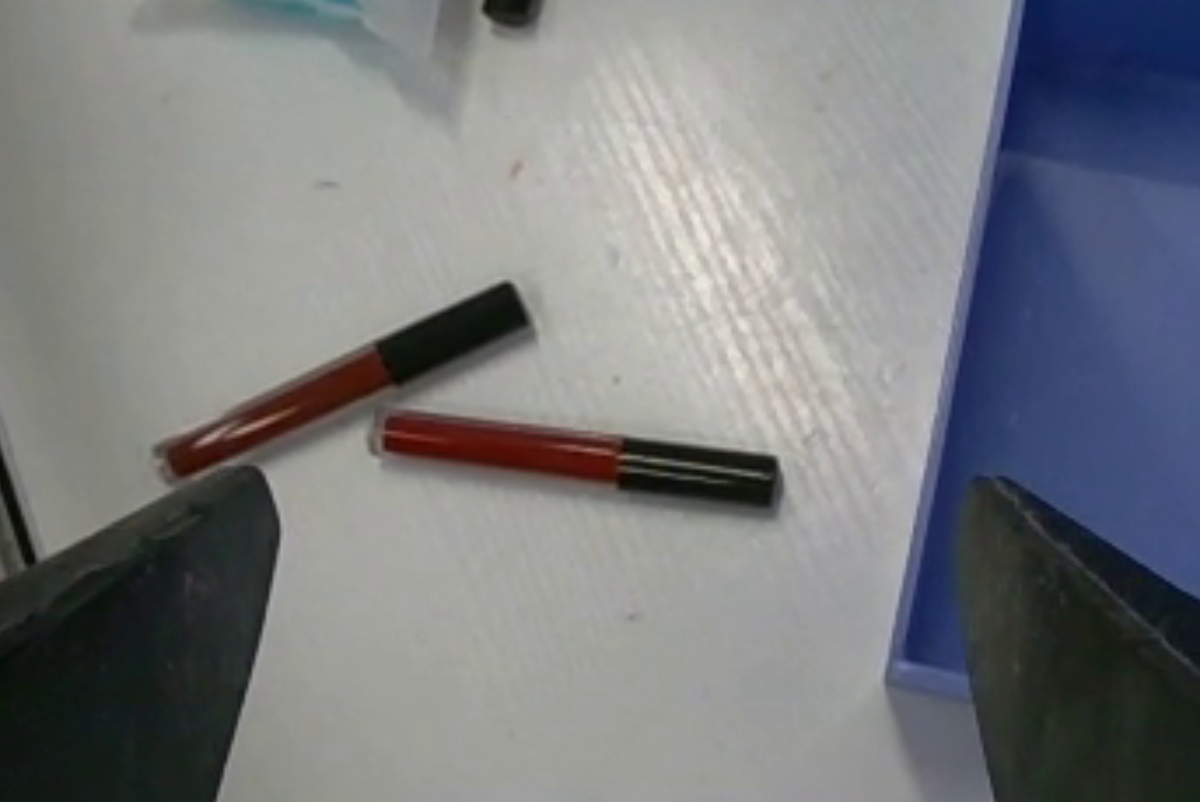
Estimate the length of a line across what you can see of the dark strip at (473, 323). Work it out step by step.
Actual size ≈ 4.0 cm
Edges: (382, 365), (523, 301)
Size in the image = √((523 − 382)² + (365 − 301)²) = 155 px
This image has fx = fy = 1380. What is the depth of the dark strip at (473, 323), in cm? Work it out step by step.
Distance from the camera = focal length × actual size / size in the image = 1380 × 4.0 / 155 = 35.6 cm
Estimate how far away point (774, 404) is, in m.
0.34
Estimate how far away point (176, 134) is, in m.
0.39
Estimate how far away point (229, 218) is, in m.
0.38
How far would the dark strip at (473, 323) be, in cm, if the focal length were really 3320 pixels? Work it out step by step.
Distance from the camera = focal length × actual size / size in the image = 3320 × 4.0 / 155 = 85.7 cm
